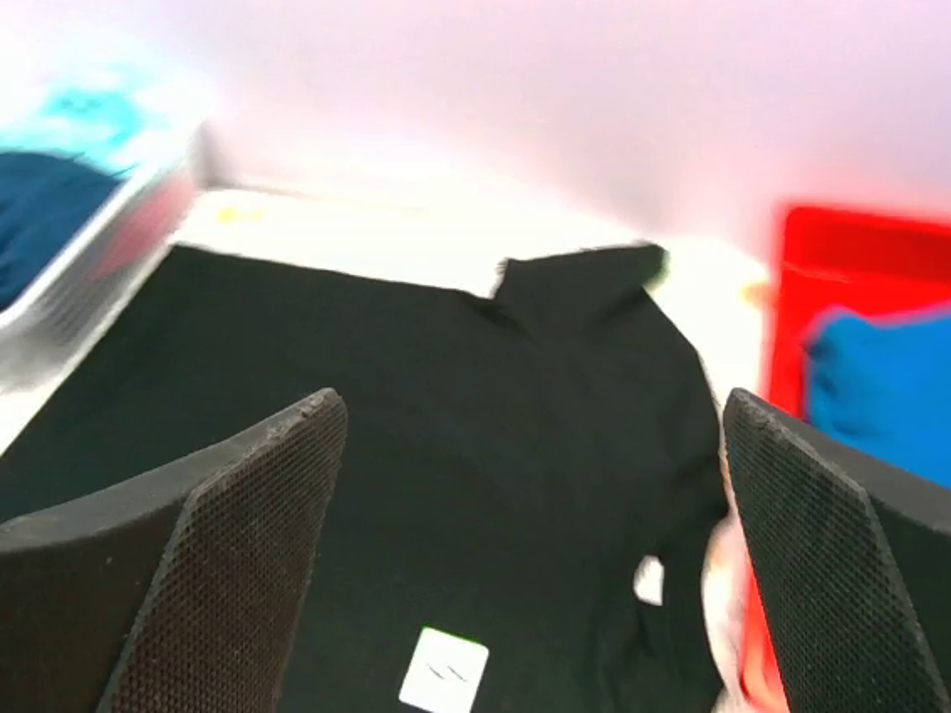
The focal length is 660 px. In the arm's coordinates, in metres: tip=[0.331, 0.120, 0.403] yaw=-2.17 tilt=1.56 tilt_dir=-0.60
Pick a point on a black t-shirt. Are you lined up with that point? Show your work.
Black t-shirt: at (534, 435)
Going straight down, the gripper lands at: (580, 706)
Error right in the image: about -0.032 m
Error up in the image: about 0.208 m
Image right, in the arm's axes = (cos(yaw), sin(yaw)) = (cos(-2.17), sin(-2.17)) = (-0.564, -0.826)
Image up, in the arm's axes = (-sin(yaw), cos(yaw)) = (0.826, -0.564)
Move = error right * image right + error up * image up = -0.032 * (-0.564, -0.826) + 0.208 * (0.826, -0.564) = (0.190, -0.091) m
New position = tip + move = (0.331, 0.120) + (0.190, -0.091) = (0.521, 0.029) m
Length of the move = sqrt(0.190^2 + (-0.091)^2) = 0.211 m
Lined up (within 0.02 m)? 0.211 >= 0.02, so no
